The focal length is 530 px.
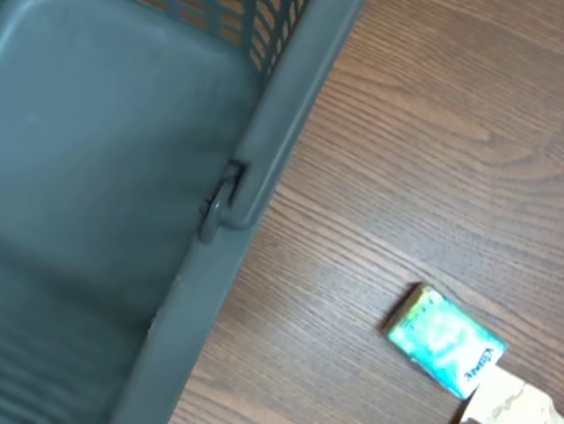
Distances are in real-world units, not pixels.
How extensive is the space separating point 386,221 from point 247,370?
0.164 meters

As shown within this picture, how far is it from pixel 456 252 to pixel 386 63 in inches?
6.61

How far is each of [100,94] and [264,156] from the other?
30.7 centimetres

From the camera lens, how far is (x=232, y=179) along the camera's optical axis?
15.7cm

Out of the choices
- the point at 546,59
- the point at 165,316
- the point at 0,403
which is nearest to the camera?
the point at 165,316

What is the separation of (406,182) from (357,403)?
0.181 metres

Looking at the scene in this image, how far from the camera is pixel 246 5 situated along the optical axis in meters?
0.344

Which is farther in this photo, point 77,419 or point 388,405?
point 388,405

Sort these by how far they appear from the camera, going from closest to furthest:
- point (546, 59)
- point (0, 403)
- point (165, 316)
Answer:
point (165, 316), point (0, 403), point (546, 59)

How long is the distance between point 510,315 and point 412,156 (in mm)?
149

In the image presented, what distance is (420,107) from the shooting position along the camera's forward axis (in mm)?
449

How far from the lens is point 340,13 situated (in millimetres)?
163

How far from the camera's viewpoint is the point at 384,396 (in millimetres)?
429

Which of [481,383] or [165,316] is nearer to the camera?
[165,316]

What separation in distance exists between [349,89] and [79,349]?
0.301 metres

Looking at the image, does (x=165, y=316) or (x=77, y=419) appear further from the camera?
(x=77, y=419)

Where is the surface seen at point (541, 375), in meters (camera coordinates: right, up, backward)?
(0.204, -0.129, -0.434)

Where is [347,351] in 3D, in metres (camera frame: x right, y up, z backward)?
(0.051, -0.110, -0.430)

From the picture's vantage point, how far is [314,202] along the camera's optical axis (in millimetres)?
439

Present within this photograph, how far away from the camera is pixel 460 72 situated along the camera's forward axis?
45.2 centimetres

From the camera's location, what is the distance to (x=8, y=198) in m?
0.408

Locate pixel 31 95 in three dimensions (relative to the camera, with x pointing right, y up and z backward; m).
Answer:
(-0.203, 0.094, -0.415)

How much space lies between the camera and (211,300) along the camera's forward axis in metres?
0.161
